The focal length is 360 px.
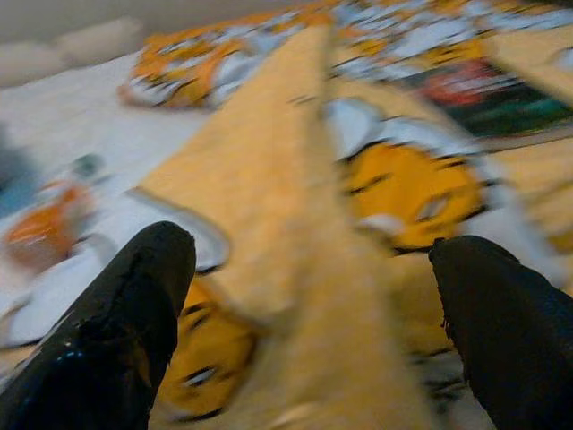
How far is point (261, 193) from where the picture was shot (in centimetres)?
38.1

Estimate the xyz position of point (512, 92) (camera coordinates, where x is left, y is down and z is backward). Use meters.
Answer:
(-0.295, -0.155, -0.472)

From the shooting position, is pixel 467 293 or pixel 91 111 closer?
pixel 467 293

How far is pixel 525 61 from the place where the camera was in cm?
53.8

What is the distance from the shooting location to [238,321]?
0.32 meters

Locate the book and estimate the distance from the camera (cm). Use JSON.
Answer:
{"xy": [483, 94], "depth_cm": 48.2}

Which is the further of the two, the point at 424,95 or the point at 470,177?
the point at 424,95

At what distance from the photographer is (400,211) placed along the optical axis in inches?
13.80

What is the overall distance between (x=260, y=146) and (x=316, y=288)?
0.636 feet

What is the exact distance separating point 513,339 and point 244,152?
397 millimetres

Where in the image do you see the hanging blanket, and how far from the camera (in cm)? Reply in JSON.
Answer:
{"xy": [295, 179], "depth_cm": 36.5}

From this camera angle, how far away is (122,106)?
816 mm

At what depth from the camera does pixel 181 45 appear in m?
1.19

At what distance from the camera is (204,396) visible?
326 mm

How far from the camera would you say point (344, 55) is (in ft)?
1.96

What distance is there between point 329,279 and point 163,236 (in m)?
0.25

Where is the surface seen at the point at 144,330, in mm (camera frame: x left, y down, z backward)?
(26, 22, -68)

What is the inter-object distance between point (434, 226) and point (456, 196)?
36 millimetres

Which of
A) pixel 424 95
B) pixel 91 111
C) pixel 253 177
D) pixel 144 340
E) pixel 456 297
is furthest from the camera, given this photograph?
pixel 91 111
